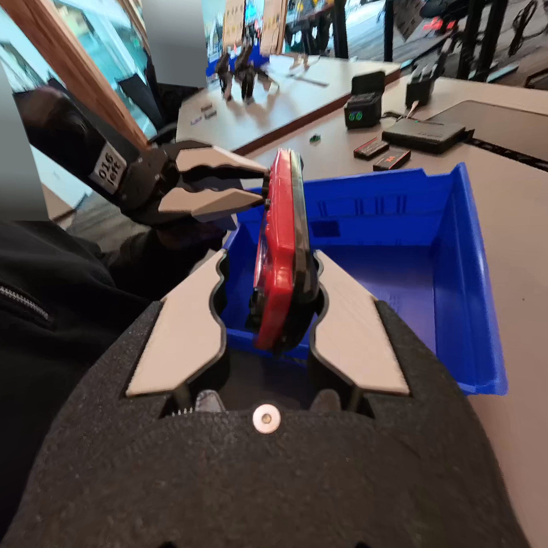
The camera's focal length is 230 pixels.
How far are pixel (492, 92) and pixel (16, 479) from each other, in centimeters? 84.3
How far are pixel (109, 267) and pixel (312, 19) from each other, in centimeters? 490.7
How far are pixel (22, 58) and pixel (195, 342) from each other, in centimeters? 634.9
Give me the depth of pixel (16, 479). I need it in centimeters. 14.9
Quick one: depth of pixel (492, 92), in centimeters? 46.1
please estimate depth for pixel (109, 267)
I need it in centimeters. 34.9
